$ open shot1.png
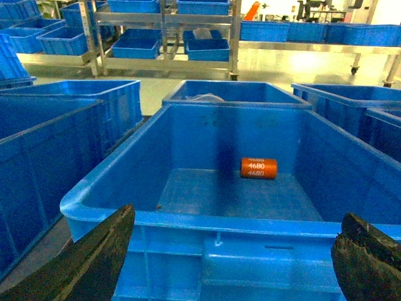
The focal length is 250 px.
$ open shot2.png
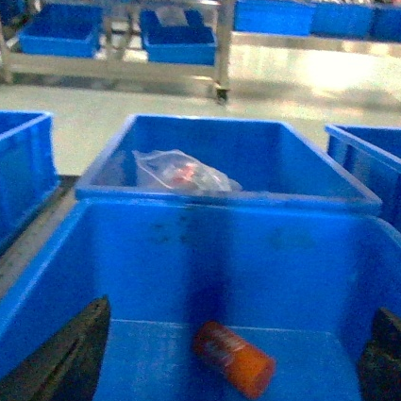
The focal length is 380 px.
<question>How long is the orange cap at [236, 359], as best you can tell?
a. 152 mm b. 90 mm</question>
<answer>b</answer>
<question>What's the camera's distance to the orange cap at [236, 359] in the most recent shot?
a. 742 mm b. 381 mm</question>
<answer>b</answer>
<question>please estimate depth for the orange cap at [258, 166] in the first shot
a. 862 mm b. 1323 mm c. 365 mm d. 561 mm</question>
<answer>d</answer>
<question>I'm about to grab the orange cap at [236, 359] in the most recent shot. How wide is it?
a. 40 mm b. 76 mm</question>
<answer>a</answer>
